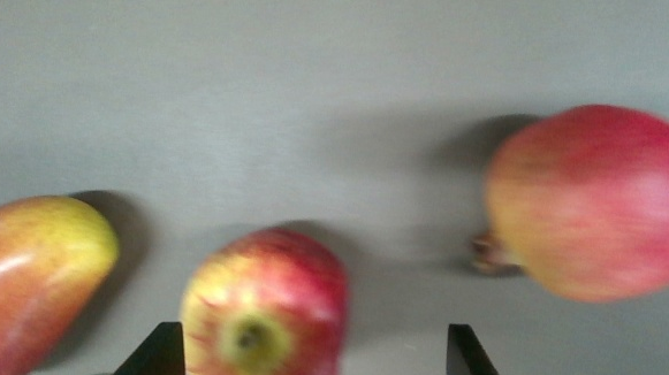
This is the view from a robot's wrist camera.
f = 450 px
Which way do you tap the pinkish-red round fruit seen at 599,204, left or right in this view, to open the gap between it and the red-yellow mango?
right
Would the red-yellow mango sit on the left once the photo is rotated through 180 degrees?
no
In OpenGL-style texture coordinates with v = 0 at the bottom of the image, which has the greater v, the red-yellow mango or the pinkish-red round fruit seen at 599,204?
the pinkish-red round fruit
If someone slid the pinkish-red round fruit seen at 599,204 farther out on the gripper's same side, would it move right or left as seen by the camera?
right
